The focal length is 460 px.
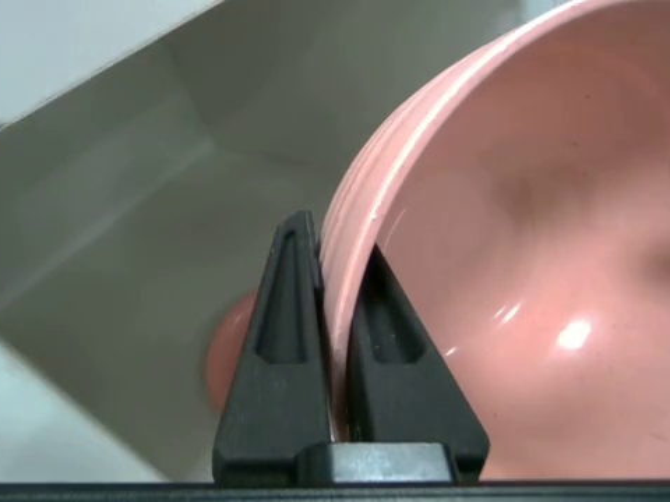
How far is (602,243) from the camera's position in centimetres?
16.8

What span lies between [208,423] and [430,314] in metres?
0.31

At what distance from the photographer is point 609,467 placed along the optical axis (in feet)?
0.51

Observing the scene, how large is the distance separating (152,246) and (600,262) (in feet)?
1.76

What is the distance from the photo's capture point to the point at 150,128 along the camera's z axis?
0.65m

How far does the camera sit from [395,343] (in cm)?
8.5

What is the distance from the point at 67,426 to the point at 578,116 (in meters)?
0.20

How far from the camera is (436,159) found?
14.4cm

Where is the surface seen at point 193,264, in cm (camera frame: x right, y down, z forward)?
(-17.4, 1.6, 54.4)

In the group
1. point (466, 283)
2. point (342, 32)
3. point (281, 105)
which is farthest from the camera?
point (281, 105)

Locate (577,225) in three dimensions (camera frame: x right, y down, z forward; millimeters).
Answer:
(84, -9, 168)

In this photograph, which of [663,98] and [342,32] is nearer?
[663,98]

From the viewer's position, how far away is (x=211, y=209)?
2.052 ft

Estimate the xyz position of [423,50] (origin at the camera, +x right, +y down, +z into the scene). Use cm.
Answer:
(7.7, -17.6, 41.2)

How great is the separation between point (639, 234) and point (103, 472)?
0.22 m

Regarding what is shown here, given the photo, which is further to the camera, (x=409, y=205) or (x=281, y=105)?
(x=281, y=105)

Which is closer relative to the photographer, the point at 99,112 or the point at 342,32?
the point at 342,32

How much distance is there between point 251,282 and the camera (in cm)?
50.6

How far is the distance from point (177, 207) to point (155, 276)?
5.53 inches

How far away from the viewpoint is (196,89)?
0.67 meters

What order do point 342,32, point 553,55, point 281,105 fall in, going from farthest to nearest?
point 281,105, point 342,32, point 553,55

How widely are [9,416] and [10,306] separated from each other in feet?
1.67

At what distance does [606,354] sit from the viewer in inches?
6.57
